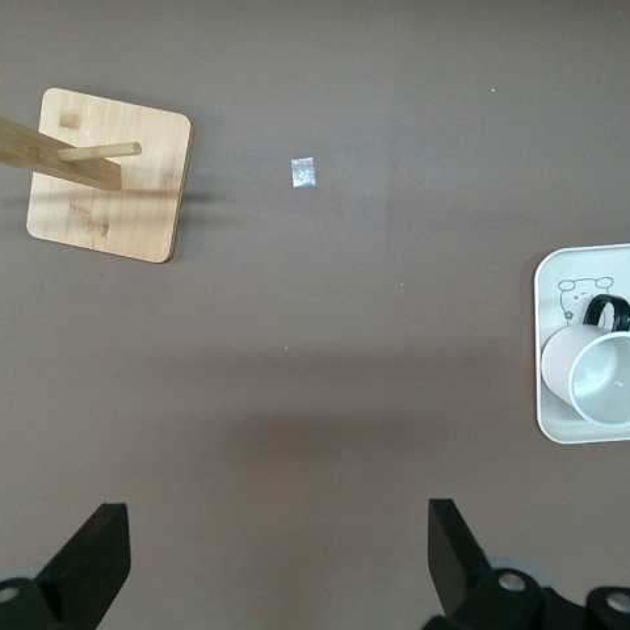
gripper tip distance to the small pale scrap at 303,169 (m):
0.434
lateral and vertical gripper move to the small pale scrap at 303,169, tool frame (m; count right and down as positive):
(-0.001, -0.188)
